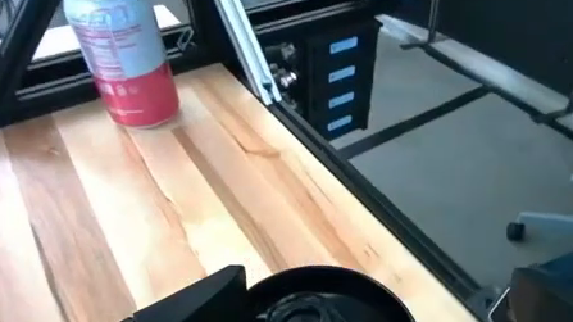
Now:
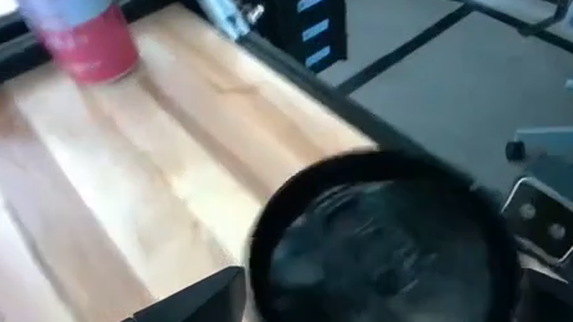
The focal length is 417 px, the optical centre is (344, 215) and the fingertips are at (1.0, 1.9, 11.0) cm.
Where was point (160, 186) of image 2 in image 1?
[176, 234]
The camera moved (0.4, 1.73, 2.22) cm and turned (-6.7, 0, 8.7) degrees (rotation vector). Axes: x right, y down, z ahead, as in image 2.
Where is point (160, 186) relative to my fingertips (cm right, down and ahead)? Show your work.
Same point in image 1: (176, 234)
Lens distortion: small
Without the rotation = (176, 234) rotated by (6.7, 0, -8.7) degrees = (177, 211)
Shift in y = 211 - 186 = 25 px
Pixels from centre = 211 - 215 = -4 px
Depth = (focal length * move down - pixels from centre * move ahead) / shift = (417 * 1.73 - (-4) * 2.22) / 25 = (721.41 - (-8.88)) / 25 = 730.29 / 25 = 29.2 cm
Right of the camera = (x - centre x) * depth / focal length = (160 - 344) * 29.2 / 417 = -12.9 cm
Down from the camera = (y - centre y) * depth / focal length = (186 - 215) * 29.2 / 417 = -2.0 cm
From the fingertips = (right, down, depth) - fingertips = (-12.9, -2.0, 29.2) - (1.0, 1.9, 11.0) = (-13.9, -3.9, 18.2) cm
Is that point where the fingertips would close? no
